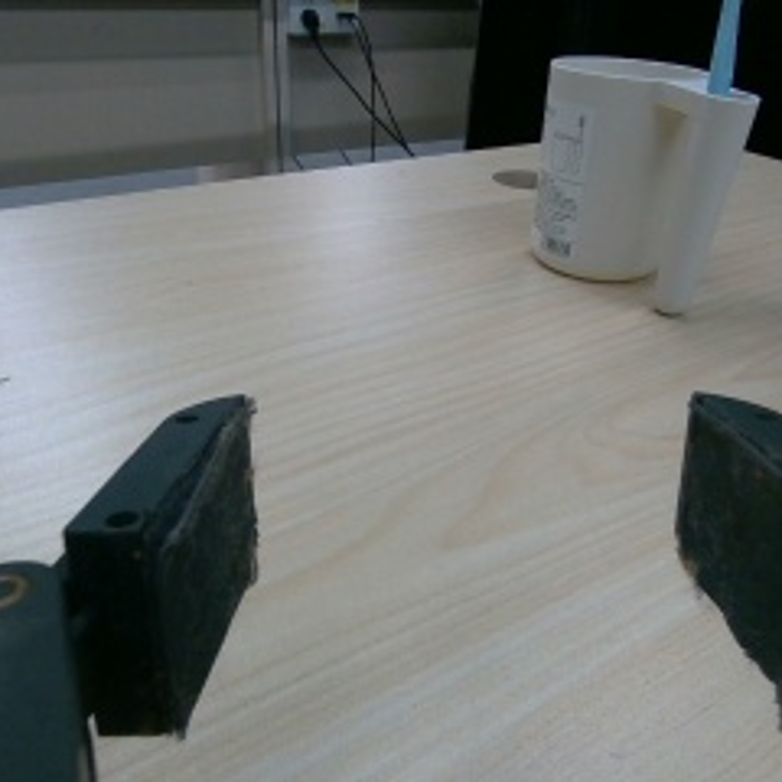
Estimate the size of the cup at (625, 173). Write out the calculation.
Actual size ≈ 11.5 cm
Opposite edges: (593, 277), (661, 63)
Apparent size = √((661 − 593)² + (277 − 63)²) = 225 px
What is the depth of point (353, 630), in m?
0.173
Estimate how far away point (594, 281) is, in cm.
36.3
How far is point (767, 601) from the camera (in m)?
0.081
